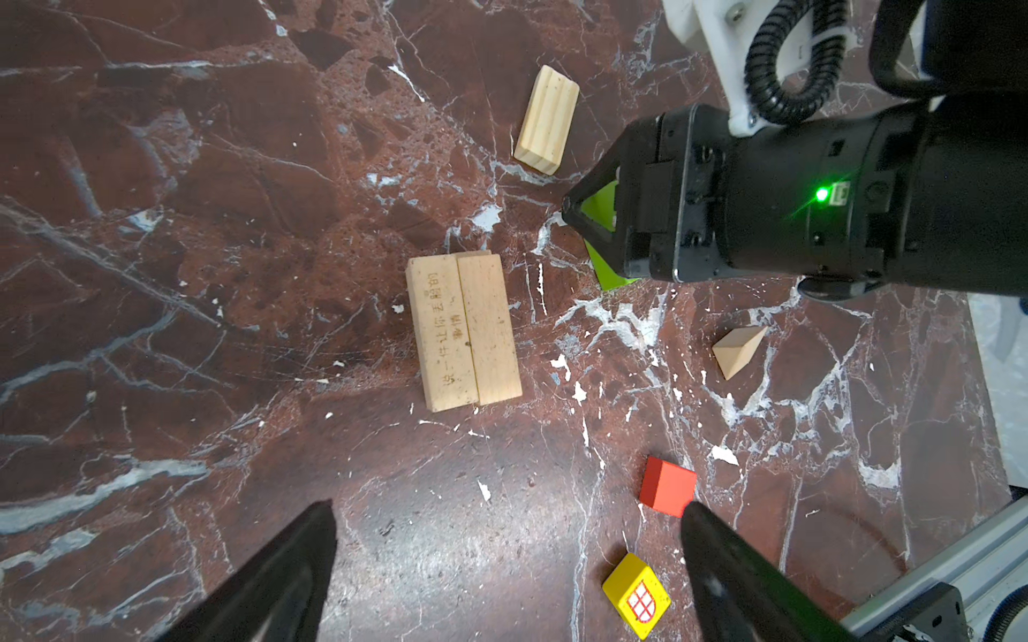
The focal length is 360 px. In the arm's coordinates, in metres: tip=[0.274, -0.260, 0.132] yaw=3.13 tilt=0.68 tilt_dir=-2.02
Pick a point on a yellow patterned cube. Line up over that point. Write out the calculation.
Yellow patterned cube: at (638, 595)
Spot straight below the gripper: (437, 444)
Gap right in the picture ≈ 0.122 m
Gap up in the picture ≈ -0.089 m
Picture right, in the arm's axes = (cos(yaw), sin(yaw)) = (cos(3.13), sin(3.13)) = (-1.000, 0.012)
Picture up, in the arm's axes = (-sin(yaw), cos(yaw)) = (-0.012, -1.000)
Move = gap right * picture right + gap up * picture up = 0.122 * (-1.000, 0.012) + (-0.089) * (-0.012, -1.000) = (-0.121, 0.090) m
New position = tip + move = (0.274, -0.260) + (-0.121, 0.090) = (0.153, -0.170) m
Length of the move = sqrt((-0.121)^2 + 0.090^2) = 0.151 m
Lined up already (within 0.02 m)? 0.151 >= 0.02, so no
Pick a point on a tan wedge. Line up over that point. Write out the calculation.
Tan wedge: at (737, 346)
Spot straight below the gripper: (437, 444)
Gap right in the picture ≈ 0.213 m
Gap up in the picture ≈ 0.056 m
Picture right, in the arm's axes = (cos(yaw), sin(yaw)) = (cos(3.13), sin(3.13)) = (-1.000, 0.012)
Picture up, in the arm's axes = (-sin(yaw), cos(yaw)) = (-0.012, -1.000)
Move = gap right * picture right + gap up * picture up = 0.213 * (-1.000, 0.012) + 0.056 * (-0.012, -1.000) = (-0.214, -0.053) m
New position = tip + move = (0.274, -0.260) + (-0.214, -0.053) = (0.060, -0.313) m
Length of the move = sqrt((-0.214)^2 + (-0.053)^2) = 0.220 m
Lined up already (within 0.02 m)? 0.220 >= 0.02, so no
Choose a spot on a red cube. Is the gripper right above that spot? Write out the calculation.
Red cube: at (667, 493)
Spot straight below the gripper: (437, 444)
Gap right in the picture ≈ 0.151 m
Gap up in the picture ≈ -0.036 m
Picture right, in the arm's axes = (cos(yaw), sin(yaw)) = (cos(3.13), sin(3.13)) = (-1.000, 0.012)
Picture up, in the arm's axes = (-sin(yaw), cos(yaw)) = (-0.012, -1.000)
Move = gap right * picture right + gap up * picture up = 0.151 * (-1.000, 0.012) + (-0.036) * (-0.012, -1.000) = (-0.151, 0.038) m
New position = tip + move = (0.274, -0.260) + (-0.151, 0.038) = (0.123, -0.222) m
Length of the move = sqrt((-0.151)^2 + 0.038^2) = 0.156 m
Lined up (within 0.02 m)? 0.156 >= 0.02, so no
